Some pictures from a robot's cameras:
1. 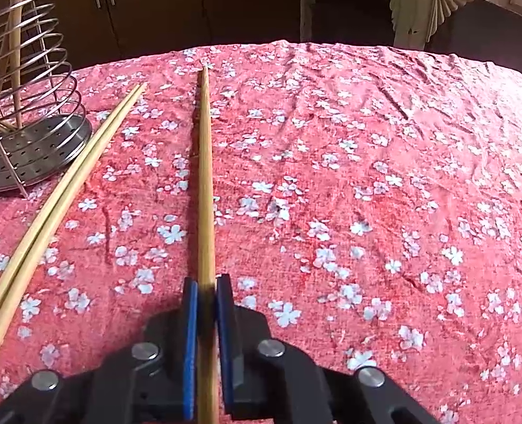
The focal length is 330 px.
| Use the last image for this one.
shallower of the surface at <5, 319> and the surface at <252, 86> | surface at <5, 319> |
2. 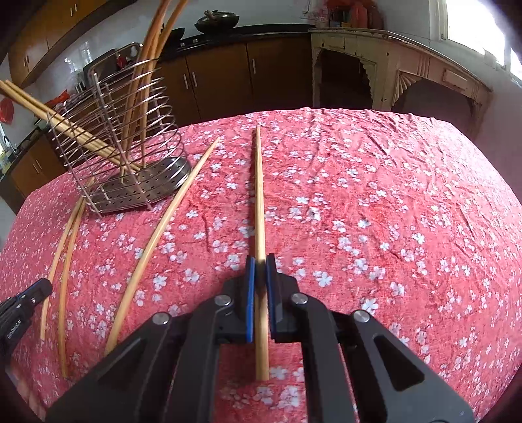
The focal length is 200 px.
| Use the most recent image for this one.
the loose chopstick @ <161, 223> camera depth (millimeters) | 152 |
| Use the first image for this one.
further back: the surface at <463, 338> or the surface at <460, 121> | surface at <460, 121> |
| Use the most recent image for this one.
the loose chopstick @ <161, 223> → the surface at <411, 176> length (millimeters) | 257 |
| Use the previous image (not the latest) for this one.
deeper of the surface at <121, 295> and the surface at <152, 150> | surface at <152, 150> |
